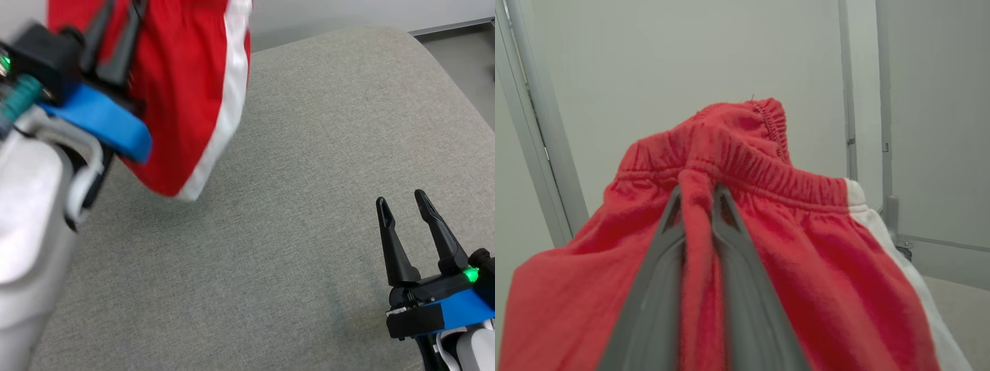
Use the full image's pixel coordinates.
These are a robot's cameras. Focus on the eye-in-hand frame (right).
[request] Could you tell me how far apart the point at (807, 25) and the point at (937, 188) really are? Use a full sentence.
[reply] Between the point at (807, 25) and the point at (937, 188), the distance is 64.5 centimeters.
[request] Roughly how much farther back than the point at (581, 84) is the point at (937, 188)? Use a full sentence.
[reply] From the camera, the point at (937, 188) is more distant than the point at (581, 84) by 48.6 centimeters.
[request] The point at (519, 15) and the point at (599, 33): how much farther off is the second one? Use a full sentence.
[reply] The depth gap between the point at (519, 15) and the farther point at (599, 33) is 9.2 centimeters.
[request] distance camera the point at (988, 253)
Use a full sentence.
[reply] The point at (988, 253) has a depth from the camera of 87.8 centimeters.
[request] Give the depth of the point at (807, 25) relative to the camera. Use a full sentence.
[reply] The distance from the camera to the point at (807, 25) comes out to 85.0 centimeters.
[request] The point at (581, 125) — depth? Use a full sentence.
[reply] The distance from the camera to the point at (581, 125) is 42.3 centimeters.
